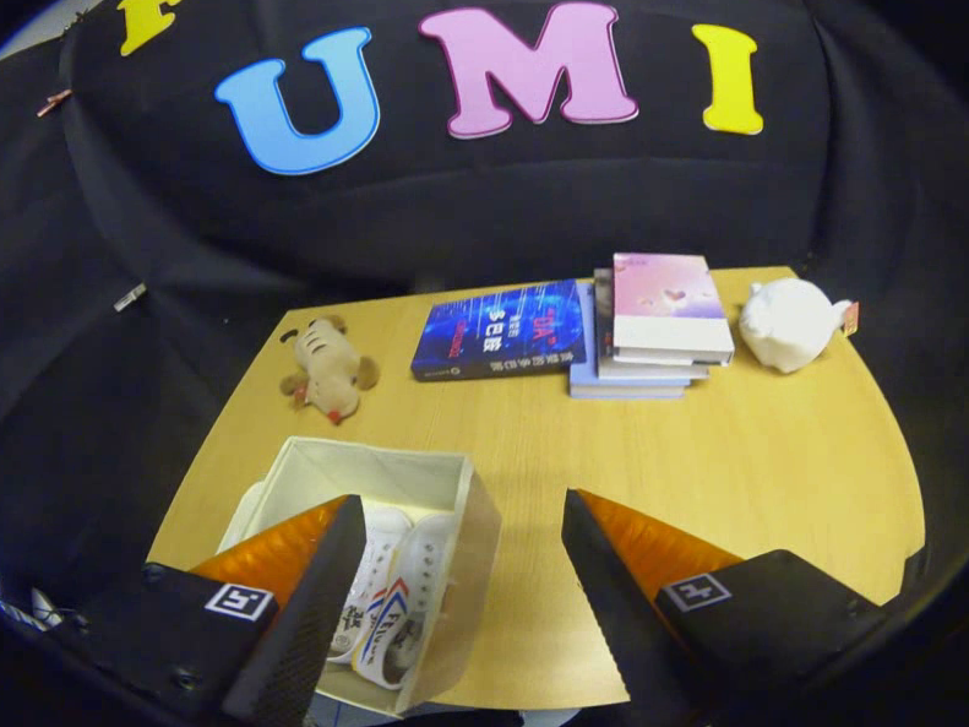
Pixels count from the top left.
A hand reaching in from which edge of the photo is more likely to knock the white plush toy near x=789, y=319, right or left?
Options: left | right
right

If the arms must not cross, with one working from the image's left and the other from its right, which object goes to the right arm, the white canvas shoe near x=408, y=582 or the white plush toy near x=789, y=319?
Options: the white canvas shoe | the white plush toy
the white plush toy

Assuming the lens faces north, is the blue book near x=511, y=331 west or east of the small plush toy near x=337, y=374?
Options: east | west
east

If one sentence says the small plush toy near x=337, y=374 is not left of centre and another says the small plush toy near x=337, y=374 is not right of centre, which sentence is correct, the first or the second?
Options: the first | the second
the second

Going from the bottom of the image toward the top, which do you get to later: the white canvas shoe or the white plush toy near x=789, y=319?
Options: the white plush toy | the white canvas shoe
the white plush toy

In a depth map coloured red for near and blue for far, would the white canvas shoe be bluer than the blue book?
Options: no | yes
no

